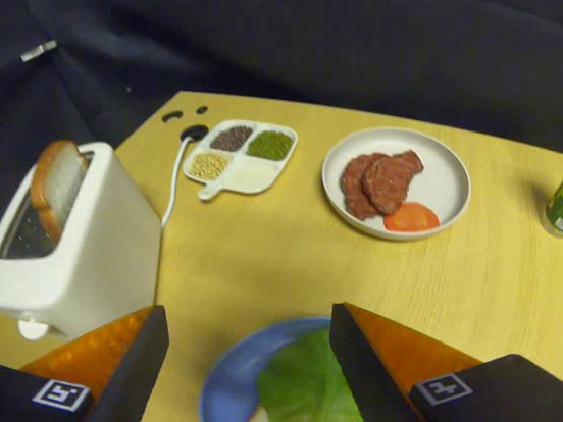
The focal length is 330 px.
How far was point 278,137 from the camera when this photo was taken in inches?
20.68

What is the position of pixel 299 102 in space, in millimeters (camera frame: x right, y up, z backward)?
(40, 253, -651)

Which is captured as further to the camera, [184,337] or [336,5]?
[336,5]

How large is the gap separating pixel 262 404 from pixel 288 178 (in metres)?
0.339

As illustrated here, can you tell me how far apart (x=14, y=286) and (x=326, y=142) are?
0.483 metres

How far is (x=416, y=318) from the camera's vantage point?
0.322m

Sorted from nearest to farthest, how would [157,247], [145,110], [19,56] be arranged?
[157,247] → [19,56] → [145,110]

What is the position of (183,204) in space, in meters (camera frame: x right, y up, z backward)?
(-0.140, 0.010, -0.464)

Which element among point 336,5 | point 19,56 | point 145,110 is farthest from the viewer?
point 145,110

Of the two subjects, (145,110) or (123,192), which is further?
(145,110)

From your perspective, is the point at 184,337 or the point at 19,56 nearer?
the point at 184,337

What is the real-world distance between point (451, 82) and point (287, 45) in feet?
1.008

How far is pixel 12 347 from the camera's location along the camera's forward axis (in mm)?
309

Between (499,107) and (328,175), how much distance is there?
35.9 cm

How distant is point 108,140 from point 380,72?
2.613 feet

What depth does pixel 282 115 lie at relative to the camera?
1.951 feet

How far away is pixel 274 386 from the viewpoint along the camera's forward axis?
10.64 inches

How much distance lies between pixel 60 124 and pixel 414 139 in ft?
2.946

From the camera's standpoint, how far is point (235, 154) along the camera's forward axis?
0.502m

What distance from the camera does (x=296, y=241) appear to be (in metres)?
0.406

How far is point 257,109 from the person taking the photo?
2.038 feet

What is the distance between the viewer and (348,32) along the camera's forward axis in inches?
18.89

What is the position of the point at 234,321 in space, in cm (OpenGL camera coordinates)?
(-4.8, -13.8, -34.1)
